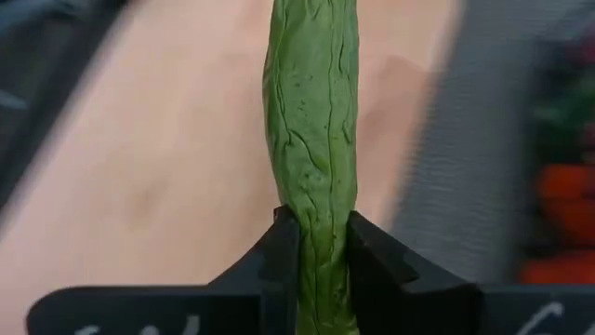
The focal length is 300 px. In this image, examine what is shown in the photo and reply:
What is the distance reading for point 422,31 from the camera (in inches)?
8.60

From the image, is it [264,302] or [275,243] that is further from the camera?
[275,243]

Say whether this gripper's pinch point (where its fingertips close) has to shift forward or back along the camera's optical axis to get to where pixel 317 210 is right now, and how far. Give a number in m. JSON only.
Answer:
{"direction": "back", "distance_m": 0.021}

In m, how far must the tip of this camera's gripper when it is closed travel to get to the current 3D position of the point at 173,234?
0.09

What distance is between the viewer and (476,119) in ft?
0.71

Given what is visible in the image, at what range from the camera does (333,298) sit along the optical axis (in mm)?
88

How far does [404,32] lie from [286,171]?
178 millimetres

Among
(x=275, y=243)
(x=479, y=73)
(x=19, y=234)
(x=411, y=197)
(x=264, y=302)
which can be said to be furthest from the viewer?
(x=479, y=73)

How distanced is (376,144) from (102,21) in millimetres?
172

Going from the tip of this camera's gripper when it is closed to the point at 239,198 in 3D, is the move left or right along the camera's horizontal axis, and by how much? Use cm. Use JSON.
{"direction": "left", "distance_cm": 4.2}

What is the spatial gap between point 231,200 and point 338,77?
10.0 centimetres

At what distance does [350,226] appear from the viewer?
3.62 inches

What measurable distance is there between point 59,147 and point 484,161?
0.26 meters

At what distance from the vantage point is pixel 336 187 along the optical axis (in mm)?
90

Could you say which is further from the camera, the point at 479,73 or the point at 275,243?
the point at 479,73

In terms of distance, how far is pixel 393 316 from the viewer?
0.212 feet

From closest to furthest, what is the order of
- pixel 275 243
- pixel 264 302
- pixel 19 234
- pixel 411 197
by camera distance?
pixel 264 302 < pixel 275 243 < pixel 19 234 < pixel 411 197

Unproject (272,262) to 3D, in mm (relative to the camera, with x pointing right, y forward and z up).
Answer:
(-5, 66, -20)

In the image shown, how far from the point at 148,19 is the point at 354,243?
0.554ft

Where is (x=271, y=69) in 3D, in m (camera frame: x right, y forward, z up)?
(-0.008, 0.093, 0.031)

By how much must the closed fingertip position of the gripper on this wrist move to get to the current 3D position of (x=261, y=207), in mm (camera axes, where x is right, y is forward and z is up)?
(-30, 61, -3)

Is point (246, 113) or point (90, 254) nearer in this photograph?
point (90, 254)

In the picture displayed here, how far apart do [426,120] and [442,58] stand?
0.05 m

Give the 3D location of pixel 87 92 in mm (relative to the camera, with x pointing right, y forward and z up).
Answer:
(-109, 156, 40)

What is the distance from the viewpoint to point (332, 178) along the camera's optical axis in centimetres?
9.0

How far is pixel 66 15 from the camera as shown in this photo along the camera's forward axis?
0.505 ft

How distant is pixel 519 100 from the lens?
22.8cm
